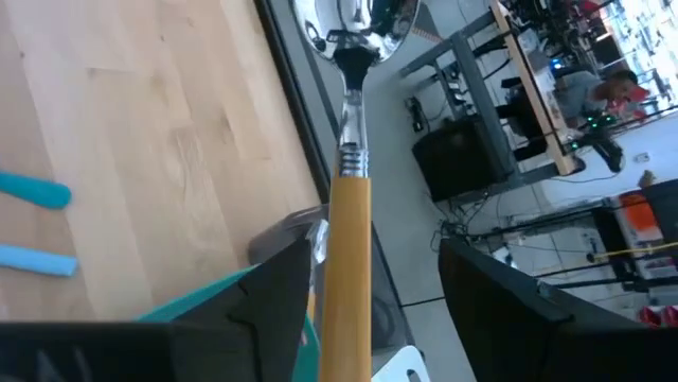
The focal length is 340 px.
Distance from pixel 197,146 to pixel 193,110, in cm?
~4.7 centimeters
Estimate how far from the lens pixel 197,146 is. Use cm.
~39.7 centimeters
Checking: how far is pixel 501,362 from my camera right now, in cm?
~7.3 centimeters
